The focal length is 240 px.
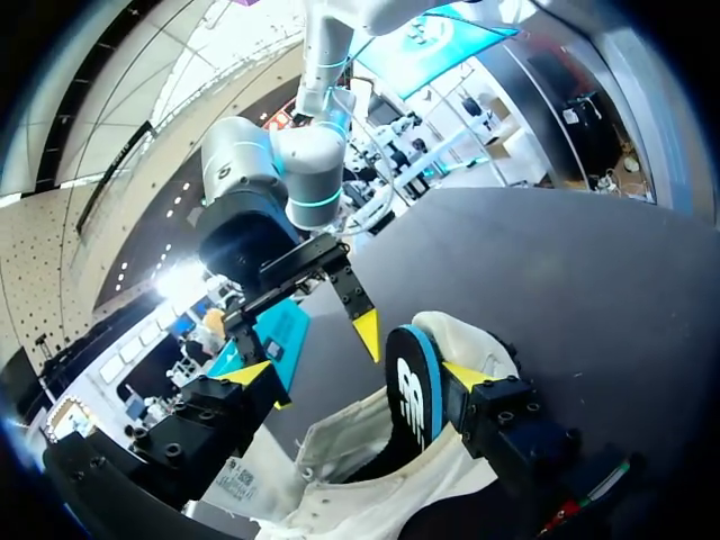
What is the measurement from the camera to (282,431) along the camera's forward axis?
0.338 meters

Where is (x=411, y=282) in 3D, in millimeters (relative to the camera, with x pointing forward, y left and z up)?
(450, -102, -14)

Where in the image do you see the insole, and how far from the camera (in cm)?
(413, 381), 11.2 cm

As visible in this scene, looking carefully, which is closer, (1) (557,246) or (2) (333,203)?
(1) (557,246)

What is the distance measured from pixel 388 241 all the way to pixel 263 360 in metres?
0.672

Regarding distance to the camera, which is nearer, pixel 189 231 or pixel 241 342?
pixel 241 342

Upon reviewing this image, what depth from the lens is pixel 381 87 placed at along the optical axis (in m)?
4.193

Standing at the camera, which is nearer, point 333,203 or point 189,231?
point 333,203

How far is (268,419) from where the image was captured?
0.409 metres

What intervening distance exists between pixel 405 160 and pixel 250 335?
10.451 ft

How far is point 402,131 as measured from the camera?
8.717ft

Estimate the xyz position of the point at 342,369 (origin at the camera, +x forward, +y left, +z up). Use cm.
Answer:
(38.2, 2.7, -15.9)

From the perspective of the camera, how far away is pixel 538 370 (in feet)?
0.473

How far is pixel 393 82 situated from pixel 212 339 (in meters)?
5.521

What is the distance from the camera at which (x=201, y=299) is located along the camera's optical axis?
5.336m

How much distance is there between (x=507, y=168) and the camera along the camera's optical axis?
1.603 metres

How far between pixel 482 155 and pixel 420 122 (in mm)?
1841

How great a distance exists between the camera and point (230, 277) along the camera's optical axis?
0.180 metres
